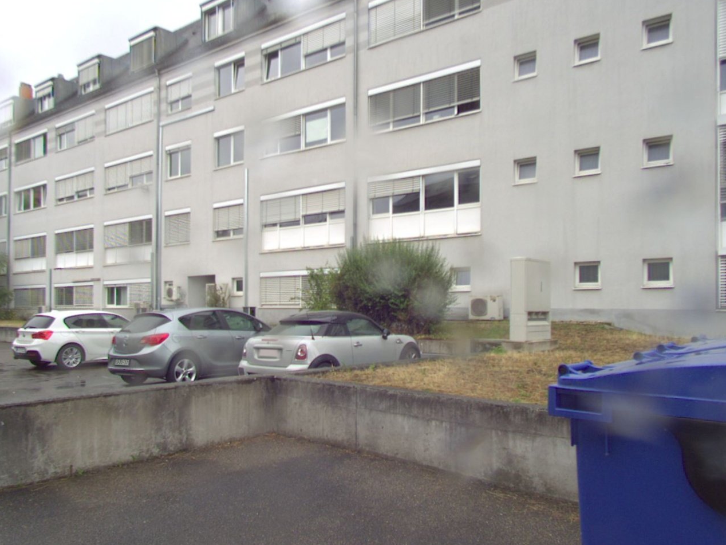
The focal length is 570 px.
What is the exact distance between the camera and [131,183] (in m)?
28.8

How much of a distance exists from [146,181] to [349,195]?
41.8 feet

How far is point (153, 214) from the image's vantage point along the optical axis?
27222 millimetres

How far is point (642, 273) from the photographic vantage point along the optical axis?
15475mm

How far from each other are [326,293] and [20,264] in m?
26.6

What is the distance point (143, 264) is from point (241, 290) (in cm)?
713

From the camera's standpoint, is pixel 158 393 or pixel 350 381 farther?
pixel 158 393

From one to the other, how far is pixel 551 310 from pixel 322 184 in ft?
39.4

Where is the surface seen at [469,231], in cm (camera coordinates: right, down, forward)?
(331, -126, 1837)

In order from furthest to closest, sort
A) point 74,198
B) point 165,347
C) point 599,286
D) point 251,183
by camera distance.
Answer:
1. point 74,198
2. point 251,183
3. point 599,286
4. point 165,347

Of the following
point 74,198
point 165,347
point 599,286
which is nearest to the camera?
point 165,347

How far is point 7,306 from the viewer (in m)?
35.3

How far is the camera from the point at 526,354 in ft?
33.2

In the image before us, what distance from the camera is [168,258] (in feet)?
86.7

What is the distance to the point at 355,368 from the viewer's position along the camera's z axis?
25.1 feet

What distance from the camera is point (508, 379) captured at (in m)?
6.51

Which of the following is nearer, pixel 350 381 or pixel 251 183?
pixel 350 381

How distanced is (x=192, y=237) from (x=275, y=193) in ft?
17.2

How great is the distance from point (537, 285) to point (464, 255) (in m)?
7.37

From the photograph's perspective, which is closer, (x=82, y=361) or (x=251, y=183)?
(x=82, y=361)

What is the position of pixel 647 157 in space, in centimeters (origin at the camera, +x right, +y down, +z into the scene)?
(746, -293, 1584)

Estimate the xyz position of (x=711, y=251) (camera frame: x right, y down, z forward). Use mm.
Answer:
(8477, -474, 14676)

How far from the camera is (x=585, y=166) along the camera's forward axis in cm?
1671
